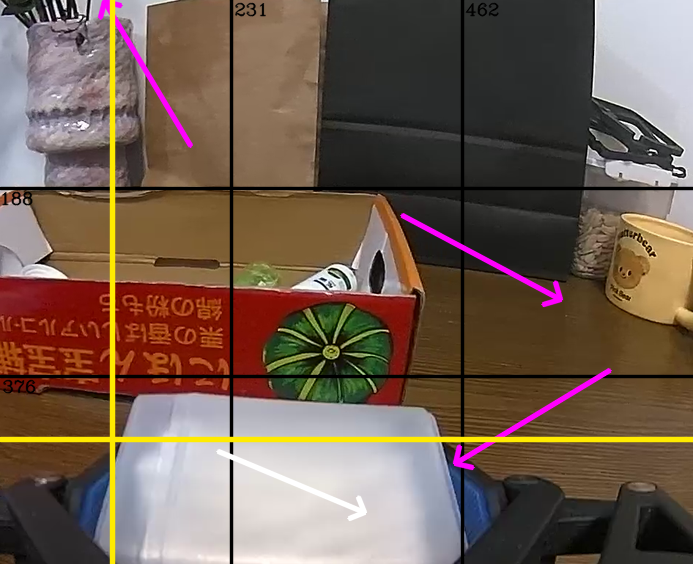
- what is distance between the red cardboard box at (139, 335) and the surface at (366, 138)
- Roughly 12.7 inches.
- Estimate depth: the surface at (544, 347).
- Roughly 14.4 inches.
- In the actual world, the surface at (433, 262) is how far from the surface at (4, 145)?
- Roughly 24.1 inches.
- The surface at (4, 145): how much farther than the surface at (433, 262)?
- Roughly 5.2 inches.
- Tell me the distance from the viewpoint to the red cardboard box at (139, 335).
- Roughly 9.6 inches.
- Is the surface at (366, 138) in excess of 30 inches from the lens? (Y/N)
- N.
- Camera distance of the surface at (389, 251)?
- Roughly 13.4 inches.
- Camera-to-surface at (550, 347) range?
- Roughly 14.5 inches.
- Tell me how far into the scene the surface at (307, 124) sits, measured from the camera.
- Roughly 21.3 inches.
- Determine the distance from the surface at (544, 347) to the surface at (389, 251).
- Roughly 5.3 inches.
